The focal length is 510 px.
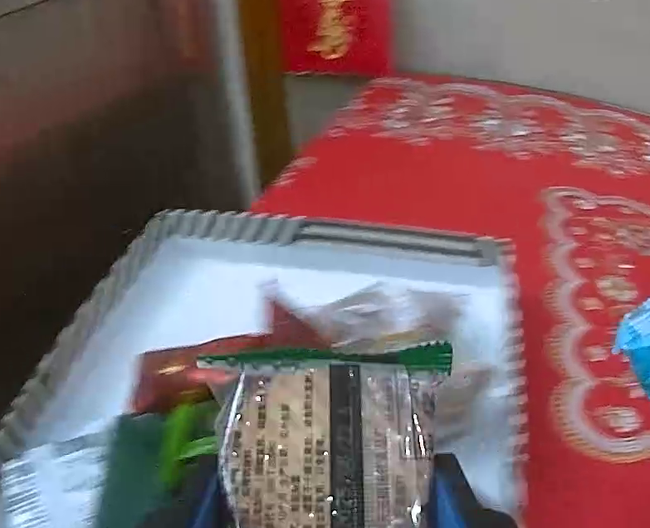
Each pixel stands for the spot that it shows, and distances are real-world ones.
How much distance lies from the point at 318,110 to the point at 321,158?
371 millimetres

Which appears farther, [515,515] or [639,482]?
[639,482]

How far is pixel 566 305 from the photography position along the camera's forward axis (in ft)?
0.978

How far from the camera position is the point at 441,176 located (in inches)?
17.24

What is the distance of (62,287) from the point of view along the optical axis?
486 mm

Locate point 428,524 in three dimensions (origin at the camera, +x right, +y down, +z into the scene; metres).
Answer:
(0.023, 0.056, 0.099)

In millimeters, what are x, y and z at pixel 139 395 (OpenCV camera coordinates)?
(-92, 63, 234)

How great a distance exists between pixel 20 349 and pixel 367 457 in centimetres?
45.3

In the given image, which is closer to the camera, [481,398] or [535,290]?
[481,398]

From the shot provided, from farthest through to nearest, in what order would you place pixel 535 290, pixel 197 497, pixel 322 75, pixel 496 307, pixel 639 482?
pixel 322 75 → pixel 535 290 → pixel 496 307 → pixel 639 482 → pixel 197 497

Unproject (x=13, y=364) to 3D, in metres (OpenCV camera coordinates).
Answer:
(-0.307, 0.089, 0.426)

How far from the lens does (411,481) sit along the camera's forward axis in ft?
0.340

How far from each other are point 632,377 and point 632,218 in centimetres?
19.4

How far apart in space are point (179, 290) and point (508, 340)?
203 millimetres

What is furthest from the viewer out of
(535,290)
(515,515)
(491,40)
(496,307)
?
(491,40)

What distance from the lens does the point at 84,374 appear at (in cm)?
25.5

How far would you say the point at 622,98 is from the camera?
0.629 meters

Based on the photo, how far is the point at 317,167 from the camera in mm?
458

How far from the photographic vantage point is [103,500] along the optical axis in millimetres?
179

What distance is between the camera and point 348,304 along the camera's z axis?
24.2 cm

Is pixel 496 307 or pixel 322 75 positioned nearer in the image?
pixel 496 307

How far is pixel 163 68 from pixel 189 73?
60 mm
